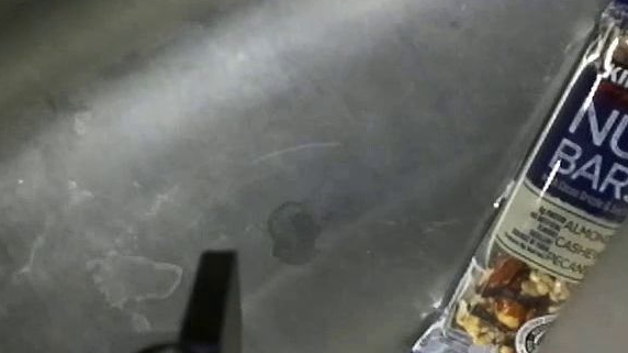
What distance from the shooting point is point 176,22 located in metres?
0.262

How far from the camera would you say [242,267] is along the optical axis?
0.290 meters

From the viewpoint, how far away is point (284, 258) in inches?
11.28

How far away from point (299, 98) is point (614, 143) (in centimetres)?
9.9

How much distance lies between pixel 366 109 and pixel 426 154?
0.025 meters

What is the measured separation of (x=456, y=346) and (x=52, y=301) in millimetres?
152

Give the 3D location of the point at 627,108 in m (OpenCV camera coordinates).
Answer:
(0.093, -0.020, 0.241)

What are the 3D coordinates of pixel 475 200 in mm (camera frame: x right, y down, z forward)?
(54, 8, 269)

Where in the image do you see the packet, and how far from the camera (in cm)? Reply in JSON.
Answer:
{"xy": [572, 207], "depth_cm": 25.6}

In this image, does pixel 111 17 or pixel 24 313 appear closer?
pixel 111 17

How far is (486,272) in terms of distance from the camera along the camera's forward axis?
272 mm

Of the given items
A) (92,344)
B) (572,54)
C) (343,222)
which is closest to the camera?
(572,54)

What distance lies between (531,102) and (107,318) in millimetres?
173

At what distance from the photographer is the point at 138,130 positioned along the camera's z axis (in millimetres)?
278

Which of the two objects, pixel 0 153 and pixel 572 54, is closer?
pixel 572 54

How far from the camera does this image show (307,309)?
29.2 centimetres

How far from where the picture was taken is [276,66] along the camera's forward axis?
0.264 meters

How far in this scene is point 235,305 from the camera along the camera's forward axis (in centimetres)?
14.4
